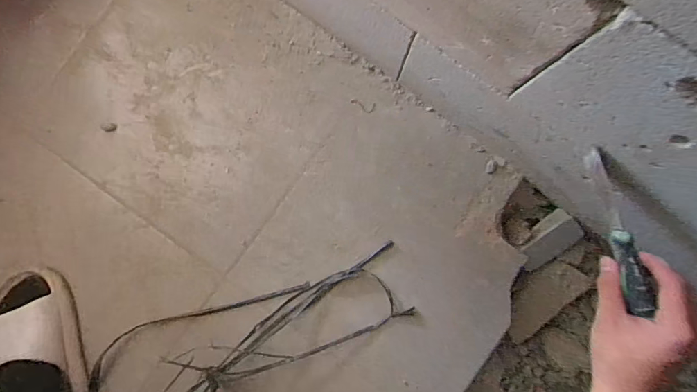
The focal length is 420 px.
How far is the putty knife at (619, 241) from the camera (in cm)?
42.9
